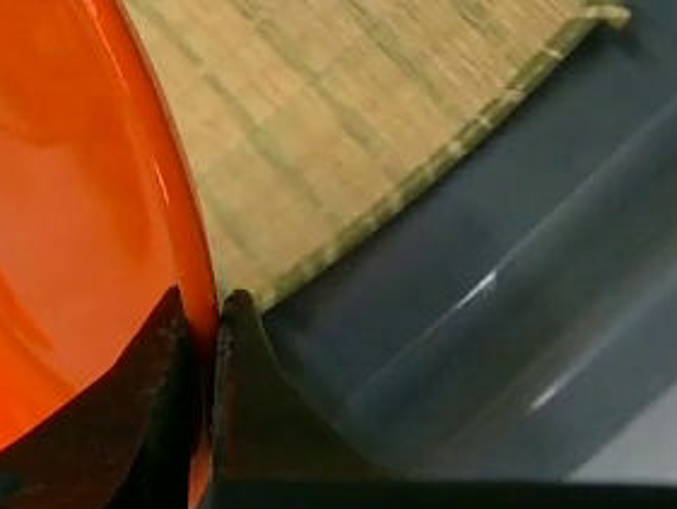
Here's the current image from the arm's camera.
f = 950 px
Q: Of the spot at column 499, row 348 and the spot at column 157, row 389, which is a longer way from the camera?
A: spot at column 499, row 348
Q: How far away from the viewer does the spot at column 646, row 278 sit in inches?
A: 10.6
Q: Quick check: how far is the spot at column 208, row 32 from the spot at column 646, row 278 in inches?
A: 9.0
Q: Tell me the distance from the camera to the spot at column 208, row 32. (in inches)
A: 16.3
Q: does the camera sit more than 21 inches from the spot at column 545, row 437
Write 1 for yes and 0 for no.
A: 0
